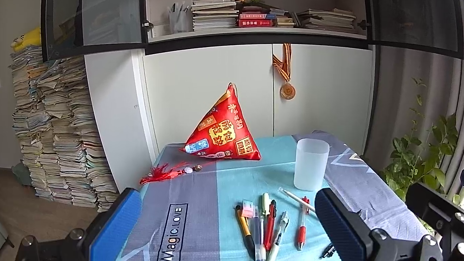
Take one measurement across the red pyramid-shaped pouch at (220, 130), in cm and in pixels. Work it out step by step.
Real span ≈ 16.3 cm
Opposite edges: (185, 144), (245, 121)
Apparent span = √((245 - 185)² + (144 - 121)²) = 64 px
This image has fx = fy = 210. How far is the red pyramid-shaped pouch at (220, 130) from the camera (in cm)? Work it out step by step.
Distance = focal length × real span / apparent span = 210 × 16.3 / 64 = 53.5 cm
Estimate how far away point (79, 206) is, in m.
1.059
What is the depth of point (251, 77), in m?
0.810
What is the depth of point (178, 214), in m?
0.377
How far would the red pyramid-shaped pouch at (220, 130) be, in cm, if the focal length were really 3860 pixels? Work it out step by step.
Distance = focal length × real span / apparent span = 3860 × 16.3 / 64 = 983.1 cm
